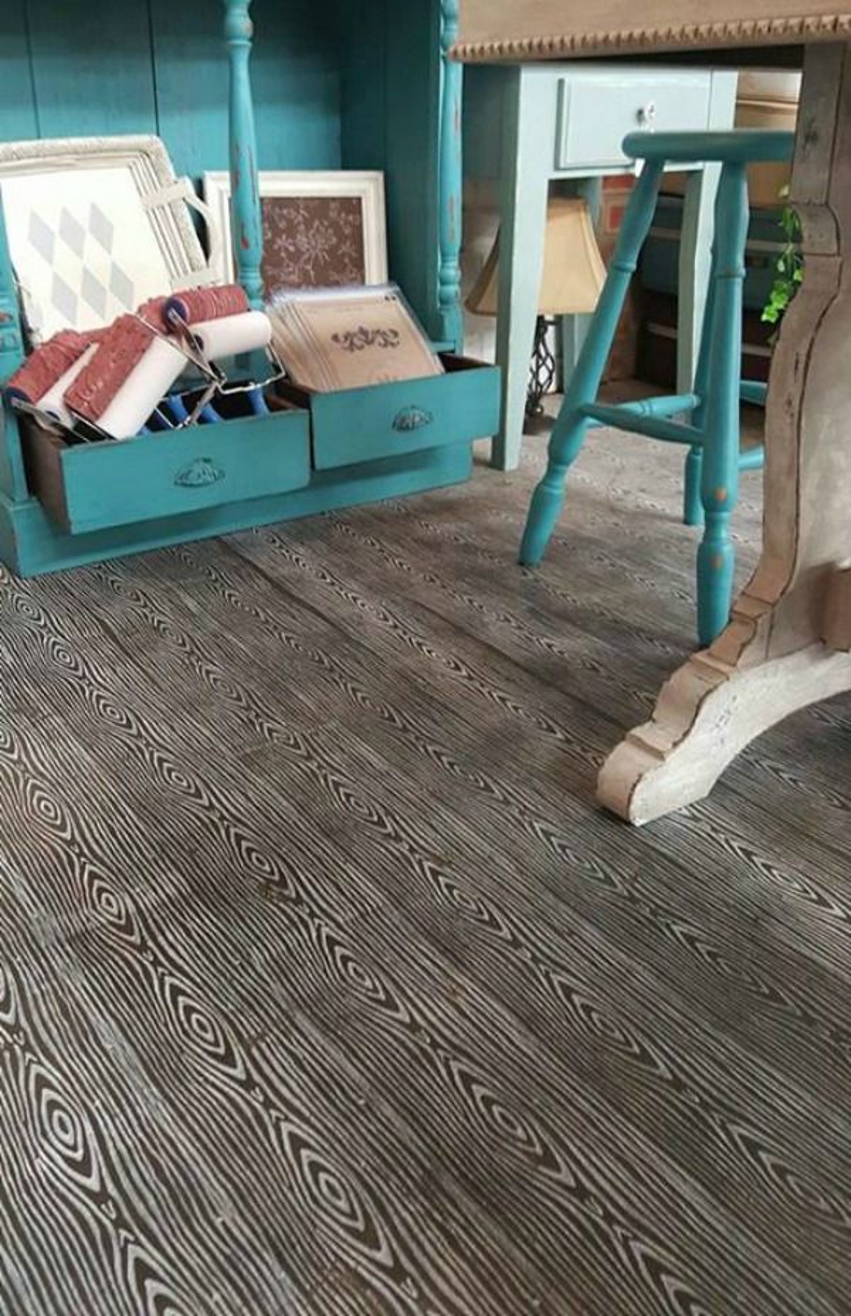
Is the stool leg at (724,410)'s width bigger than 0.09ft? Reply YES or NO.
YES
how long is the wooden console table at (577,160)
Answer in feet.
2.2ft
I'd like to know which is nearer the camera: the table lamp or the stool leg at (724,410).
the stool leg
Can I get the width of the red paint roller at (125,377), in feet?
0.5ft
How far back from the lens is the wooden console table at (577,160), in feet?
9.8ft
